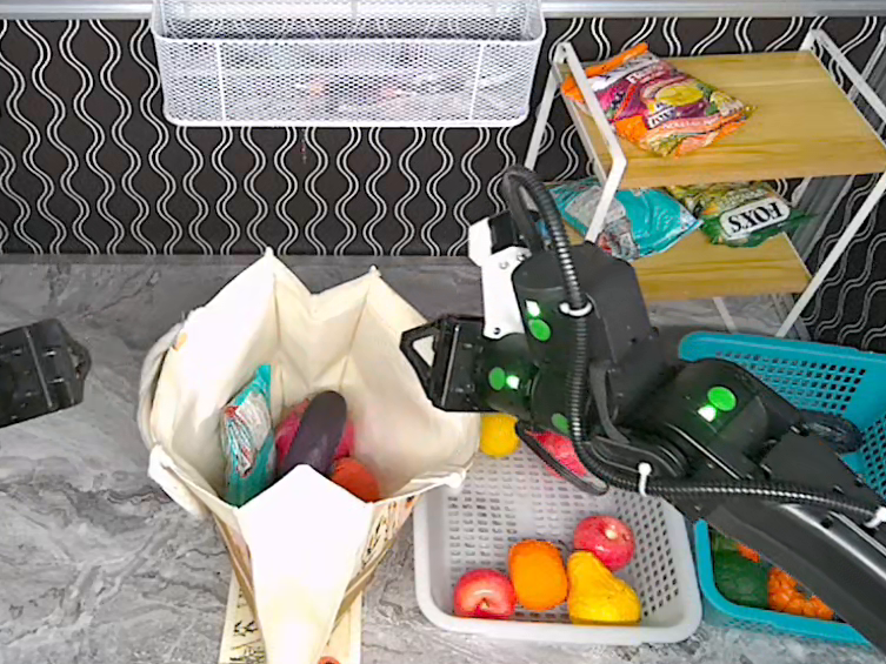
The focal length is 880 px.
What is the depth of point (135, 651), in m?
0.88
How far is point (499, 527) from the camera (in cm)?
97.2
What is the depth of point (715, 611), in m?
0.82
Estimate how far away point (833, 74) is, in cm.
92.5
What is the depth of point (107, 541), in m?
0.97
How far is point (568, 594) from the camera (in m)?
0.88
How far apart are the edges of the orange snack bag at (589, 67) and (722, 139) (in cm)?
14.9
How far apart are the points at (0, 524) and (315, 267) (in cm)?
54.9
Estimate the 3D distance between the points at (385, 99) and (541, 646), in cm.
58.7
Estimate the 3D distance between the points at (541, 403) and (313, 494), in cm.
20.9
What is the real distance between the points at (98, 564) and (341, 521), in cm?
37.7
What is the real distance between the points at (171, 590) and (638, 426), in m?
0.59
